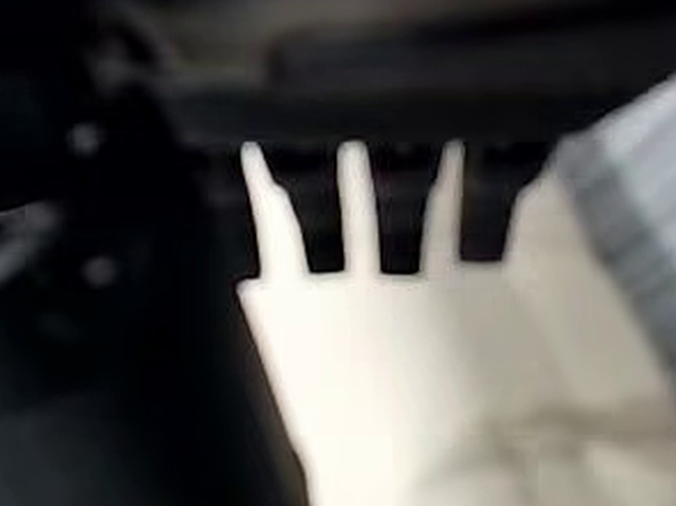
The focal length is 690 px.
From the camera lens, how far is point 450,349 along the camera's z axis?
1.592ft

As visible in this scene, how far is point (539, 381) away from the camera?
489 millimetres

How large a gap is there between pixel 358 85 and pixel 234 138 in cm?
2.0

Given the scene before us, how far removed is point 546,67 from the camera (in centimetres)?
6.4

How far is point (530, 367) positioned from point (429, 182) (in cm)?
40.2

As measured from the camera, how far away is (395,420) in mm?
482

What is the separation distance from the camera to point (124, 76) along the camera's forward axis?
6.5cm

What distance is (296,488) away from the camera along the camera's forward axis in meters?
0.090

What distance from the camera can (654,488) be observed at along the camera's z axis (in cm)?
47.3

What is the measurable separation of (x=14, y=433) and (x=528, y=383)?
1.498 ft

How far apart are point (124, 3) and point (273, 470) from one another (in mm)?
55

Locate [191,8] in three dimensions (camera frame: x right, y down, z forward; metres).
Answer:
(-0.011, -0.019, 0.056)

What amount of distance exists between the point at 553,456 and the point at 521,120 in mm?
426

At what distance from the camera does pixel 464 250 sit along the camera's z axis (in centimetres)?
13.8

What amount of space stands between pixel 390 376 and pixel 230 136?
1.409 ft

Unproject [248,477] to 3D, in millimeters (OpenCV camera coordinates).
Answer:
(-10, 26, 80)

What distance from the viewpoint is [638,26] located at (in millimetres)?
59

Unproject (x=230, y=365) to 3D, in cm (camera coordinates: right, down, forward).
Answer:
(-1.2, 1.3, 7.8)
